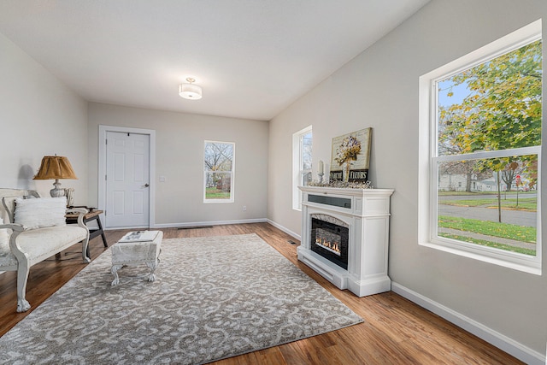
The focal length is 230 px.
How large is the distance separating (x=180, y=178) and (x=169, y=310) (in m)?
3.73

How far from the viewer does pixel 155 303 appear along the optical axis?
1980 mm

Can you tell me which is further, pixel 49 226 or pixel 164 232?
pixel 164 232

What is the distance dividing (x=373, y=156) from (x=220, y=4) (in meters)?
2.09

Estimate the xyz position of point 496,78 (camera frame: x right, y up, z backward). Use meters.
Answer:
(1.62, 0.76, -1.66)

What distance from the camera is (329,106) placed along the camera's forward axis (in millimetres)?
3328

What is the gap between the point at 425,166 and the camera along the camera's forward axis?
80.9 inches

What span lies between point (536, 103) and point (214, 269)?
10.2ft

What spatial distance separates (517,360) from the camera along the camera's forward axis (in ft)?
4.56

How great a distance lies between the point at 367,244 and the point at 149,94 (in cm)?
426

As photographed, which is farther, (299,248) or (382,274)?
(299,248)

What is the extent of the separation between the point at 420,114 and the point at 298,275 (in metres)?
2.04

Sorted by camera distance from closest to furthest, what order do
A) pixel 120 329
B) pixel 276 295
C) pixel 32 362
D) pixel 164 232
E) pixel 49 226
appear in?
pixel 32 362 → pixel 120 329 → pixel 276 295 → pixel 49 226 → pixel 164 232

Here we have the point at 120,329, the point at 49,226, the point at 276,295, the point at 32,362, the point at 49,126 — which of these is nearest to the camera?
the point at 32,362

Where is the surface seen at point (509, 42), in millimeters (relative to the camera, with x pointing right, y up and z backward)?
(1604, 951, -1549)

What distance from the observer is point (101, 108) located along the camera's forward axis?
15.2 feet

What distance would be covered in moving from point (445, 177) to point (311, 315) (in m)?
1.63

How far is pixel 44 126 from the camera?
3.24 m

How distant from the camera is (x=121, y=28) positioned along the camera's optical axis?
7.65ft

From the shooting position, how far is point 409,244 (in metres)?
2.12

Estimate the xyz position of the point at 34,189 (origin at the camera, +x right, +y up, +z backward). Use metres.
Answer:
(-3.30, -0.09, -3.15)

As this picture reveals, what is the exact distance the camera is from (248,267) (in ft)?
9.27

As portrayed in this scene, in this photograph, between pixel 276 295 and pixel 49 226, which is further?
pixel 49 226
